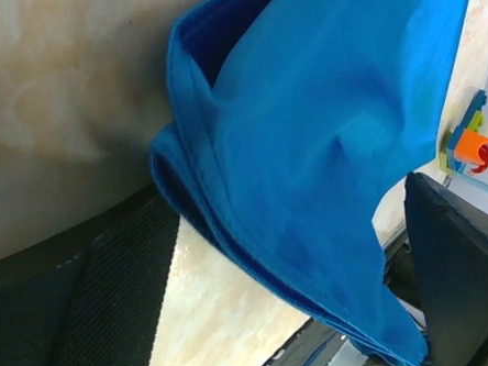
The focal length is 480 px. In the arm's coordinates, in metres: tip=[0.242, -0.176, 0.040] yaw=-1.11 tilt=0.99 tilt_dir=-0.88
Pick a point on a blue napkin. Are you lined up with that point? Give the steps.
Blue napkin: at (310, 63)
Spot straight below the gripper: (253, 166)
Offset right in the image ≈ 0.038 m
Offset up in the image ≈ 0.020 m
Image right, in the arm's axes = (cos(yaw), sin(yaw)) = (cos(-1.11), sin(-1.11)) = (0.445, -0.896)
Image up, in the arm's axes = (-sin(yaw), cos(yaw)) = (0.896, 0.445)
Move = offset right × image right + offset up × image up = 0.038 × (0.445, -0.896) + 0.020 × (0.896, 0.445) = (0.035, -0.025) m
Goal = tip + move = (0.242, -0.176) + (0.035, -0.025) = (0.277, -0.201) m
Length of the move = √(0.035² + (-0.025)²) = 0.043 m
Lined up (within 0.02 m)? 0.043 ≥ 0.02, so no
